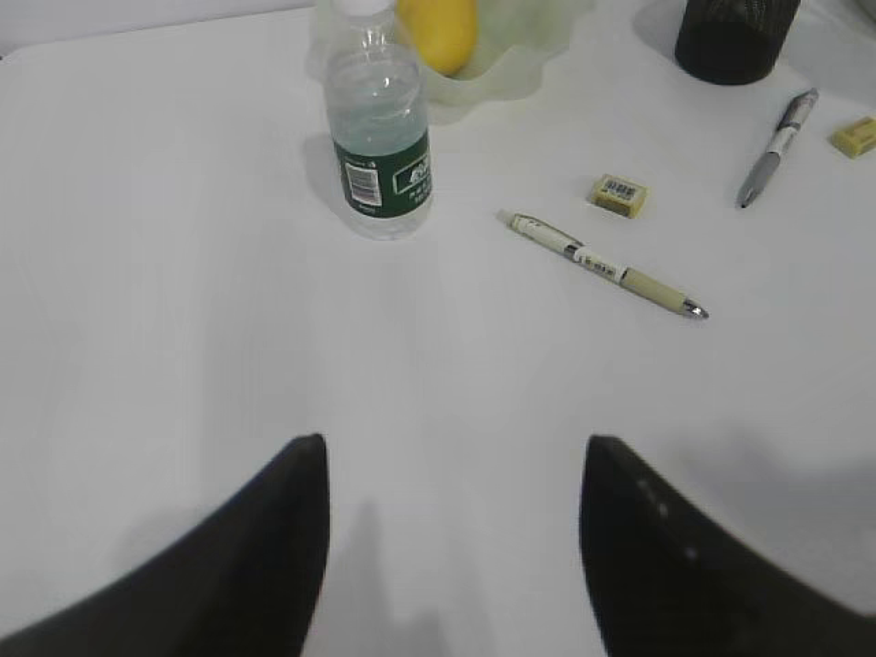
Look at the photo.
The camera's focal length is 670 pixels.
If the robot grabbed at the view's centre and missed the yellow eraser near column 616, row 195, on which side of the yellow eraser did that attempt land, right or left?
Answer:
left
Hand placement for shoving the yellow eraser toward the gripper: right or left side of it, from the camera's view?
Answer:
right
